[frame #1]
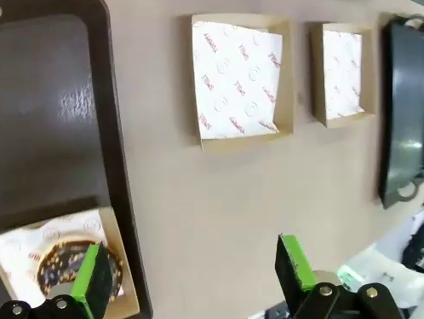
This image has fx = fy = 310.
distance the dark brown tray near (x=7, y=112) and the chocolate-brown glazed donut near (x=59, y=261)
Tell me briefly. Straight line: 153 millimetres.
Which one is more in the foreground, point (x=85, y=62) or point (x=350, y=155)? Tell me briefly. I'd say point (x=85, y=62).
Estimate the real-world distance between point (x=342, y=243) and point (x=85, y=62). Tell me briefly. That's roughly 542 millimetres.
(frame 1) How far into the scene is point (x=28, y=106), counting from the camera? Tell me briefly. Point (x=28, y=106) sits about 249 millimetres away.
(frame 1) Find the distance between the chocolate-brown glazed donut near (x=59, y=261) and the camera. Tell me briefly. Roughly 268 millimetres.
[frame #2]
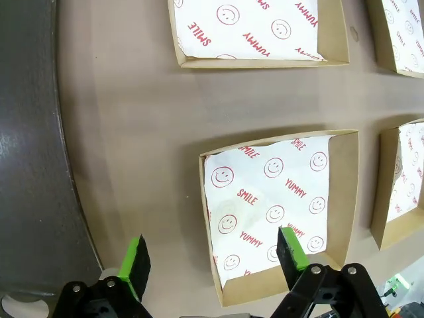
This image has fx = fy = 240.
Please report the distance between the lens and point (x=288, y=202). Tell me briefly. Roughly 208 millimetres.
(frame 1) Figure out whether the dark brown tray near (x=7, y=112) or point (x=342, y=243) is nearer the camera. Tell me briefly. The dark brown tray near (x=7, y=112) is in front.
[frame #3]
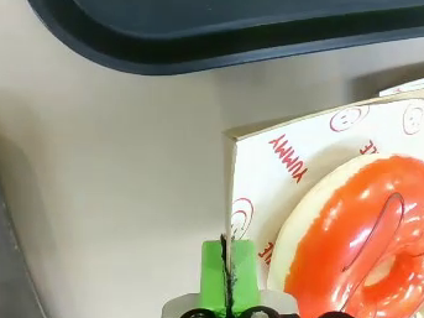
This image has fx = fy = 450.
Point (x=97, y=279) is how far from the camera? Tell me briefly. That's 350 millimetres.
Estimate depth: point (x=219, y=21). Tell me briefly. Roughly 285 millimetres.
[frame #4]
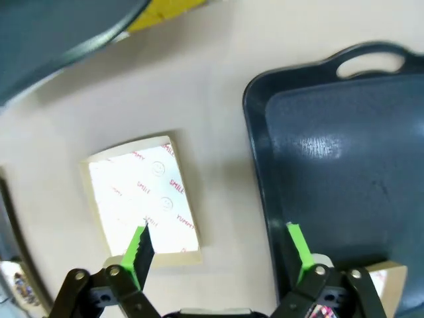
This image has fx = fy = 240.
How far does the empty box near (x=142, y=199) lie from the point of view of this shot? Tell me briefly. The depth is 291 millimetres.
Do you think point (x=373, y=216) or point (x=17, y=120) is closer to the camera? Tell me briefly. Point (x=373, y=216) sits closer.
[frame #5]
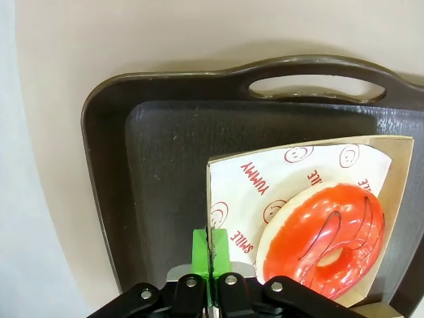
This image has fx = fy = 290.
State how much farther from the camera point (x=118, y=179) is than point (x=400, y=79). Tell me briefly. Something like 62 millimetres.
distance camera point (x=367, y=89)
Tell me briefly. Roughly 165 millimetres.
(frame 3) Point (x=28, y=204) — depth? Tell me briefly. It's roughly 326 millimetres from the lens.
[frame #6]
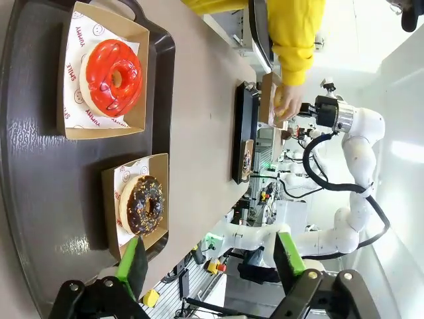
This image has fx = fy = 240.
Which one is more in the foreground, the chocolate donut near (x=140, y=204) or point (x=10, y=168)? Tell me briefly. Closer: point (x=10, y=168)
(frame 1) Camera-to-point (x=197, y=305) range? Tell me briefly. I'd estimate 412 millimetres.
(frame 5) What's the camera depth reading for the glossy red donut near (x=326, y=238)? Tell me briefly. About 155 millimetres.
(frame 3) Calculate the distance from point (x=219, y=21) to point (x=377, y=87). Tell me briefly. 129 millimetres
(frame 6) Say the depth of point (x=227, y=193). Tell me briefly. Estimated at 847 millimetres.
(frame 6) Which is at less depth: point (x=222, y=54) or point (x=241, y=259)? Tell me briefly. Closer: point (x=222, y=54)
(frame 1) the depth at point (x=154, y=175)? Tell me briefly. About 332 millimetres from the camera.
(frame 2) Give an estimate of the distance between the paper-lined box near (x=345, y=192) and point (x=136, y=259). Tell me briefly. Straight line: 183 millimetres.
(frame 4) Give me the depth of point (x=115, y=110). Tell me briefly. Roughly 279 millimetres from the viewpoint.
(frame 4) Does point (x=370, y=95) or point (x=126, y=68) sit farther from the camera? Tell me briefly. It's point (x=126, y=68).
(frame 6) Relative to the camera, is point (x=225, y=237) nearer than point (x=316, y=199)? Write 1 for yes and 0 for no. 1
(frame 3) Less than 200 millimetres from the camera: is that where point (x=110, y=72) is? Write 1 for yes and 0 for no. 0
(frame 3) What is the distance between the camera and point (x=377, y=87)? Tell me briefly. Estimated at 316 millimetres.
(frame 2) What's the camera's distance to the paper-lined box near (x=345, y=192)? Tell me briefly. 195 millimetres or so.
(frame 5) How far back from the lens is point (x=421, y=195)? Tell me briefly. The depth is 194 millimetres.
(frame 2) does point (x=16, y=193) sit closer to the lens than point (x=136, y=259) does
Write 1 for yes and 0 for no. 0
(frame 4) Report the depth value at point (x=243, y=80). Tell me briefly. Estimated at 240 millimetres.
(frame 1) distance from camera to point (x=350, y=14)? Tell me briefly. 428 millimetres, roughly.
